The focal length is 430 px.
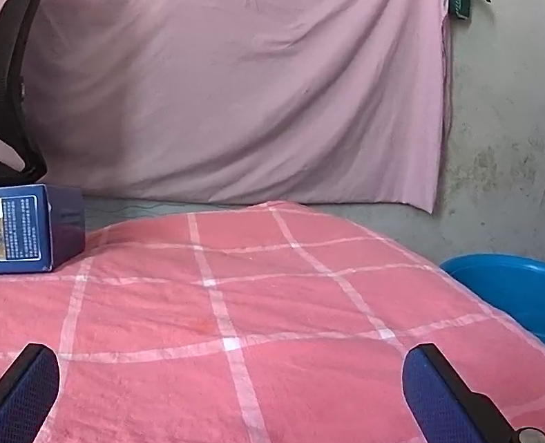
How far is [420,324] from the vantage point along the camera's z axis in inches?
11.06

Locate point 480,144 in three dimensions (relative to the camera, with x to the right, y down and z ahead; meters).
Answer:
(0.783, -0.284, 1.435)

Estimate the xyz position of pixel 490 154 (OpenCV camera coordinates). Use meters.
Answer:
(0.836, -0.254, 1.456)

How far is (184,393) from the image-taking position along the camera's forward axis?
0.208 m

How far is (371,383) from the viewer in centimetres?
21.5

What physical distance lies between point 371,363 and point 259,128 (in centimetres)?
103.0

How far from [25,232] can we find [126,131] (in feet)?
2.914

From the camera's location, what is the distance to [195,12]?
3.557 feet

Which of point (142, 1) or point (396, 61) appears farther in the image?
point (396, 61)

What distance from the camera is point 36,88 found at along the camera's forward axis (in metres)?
1.026

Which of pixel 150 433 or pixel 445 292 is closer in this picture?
pixel 150 433

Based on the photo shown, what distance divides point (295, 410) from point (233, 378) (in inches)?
1.62

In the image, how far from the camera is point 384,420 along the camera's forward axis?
0.622 feet

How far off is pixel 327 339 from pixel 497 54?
60.71 inches

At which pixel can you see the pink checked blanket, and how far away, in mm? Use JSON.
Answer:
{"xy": [224, 385], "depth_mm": 217}

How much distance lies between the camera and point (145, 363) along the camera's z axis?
0.749ft

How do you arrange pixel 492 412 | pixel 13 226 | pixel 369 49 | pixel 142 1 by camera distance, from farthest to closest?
pixel 369 49 → pixel 142 1 → pixel 13 226 → pixel 492 412

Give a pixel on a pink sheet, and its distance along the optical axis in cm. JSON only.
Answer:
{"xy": [190, 39], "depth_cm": 110.2}

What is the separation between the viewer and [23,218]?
0.996 feet
